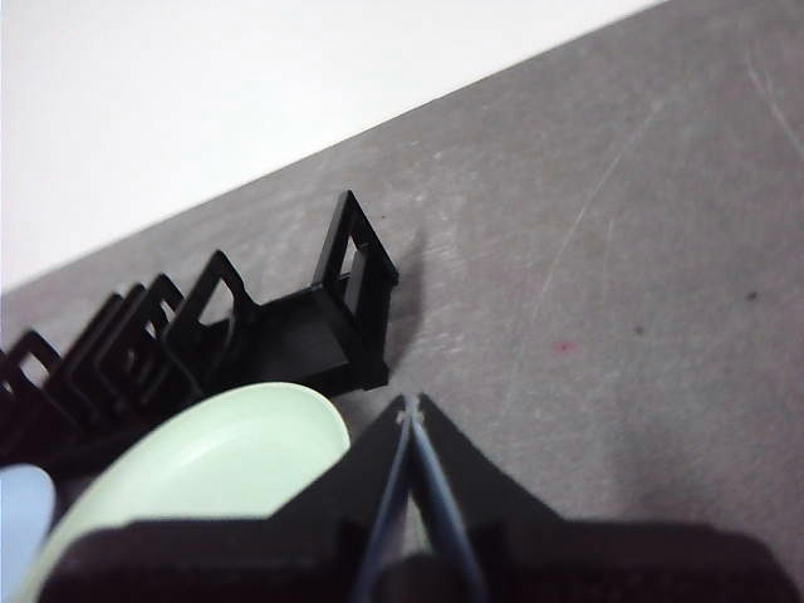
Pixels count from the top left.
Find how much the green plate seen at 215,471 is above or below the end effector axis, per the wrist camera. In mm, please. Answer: 124 mm down
